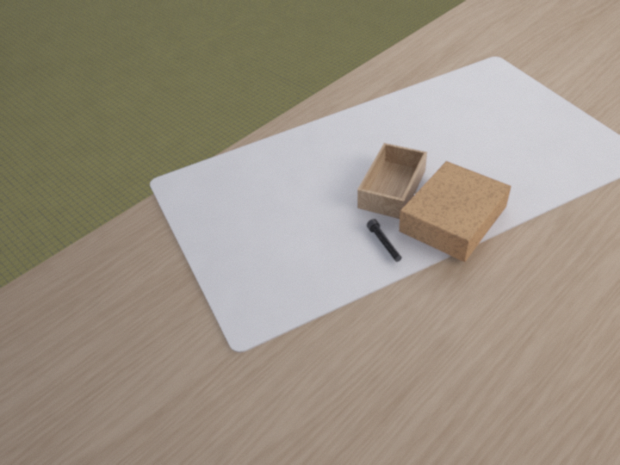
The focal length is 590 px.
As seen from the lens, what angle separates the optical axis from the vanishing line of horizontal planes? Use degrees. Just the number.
46
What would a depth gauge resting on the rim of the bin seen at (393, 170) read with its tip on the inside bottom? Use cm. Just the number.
2.4
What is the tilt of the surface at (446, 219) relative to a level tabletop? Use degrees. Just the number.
0
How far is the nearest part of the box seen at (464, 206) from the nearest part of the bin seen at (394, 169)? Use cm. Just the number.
0.6
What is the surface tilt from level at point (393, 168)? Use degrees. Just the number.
1
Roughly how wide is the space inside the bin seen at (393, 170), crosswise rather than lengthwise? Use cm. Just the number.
4.4
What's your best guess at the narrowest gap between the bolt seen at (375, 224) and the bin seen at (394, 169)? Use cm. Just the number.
1.7
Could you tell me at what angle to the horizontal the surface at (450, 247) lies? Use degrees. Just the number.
90
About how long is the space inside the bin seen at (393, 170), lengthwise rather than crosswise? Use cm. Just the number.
7.7
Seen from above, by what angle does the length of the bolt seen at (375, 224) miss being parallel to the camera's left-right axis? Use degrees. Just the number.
66
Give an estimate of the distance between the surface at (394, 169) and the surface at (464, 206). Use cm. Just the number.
11.3
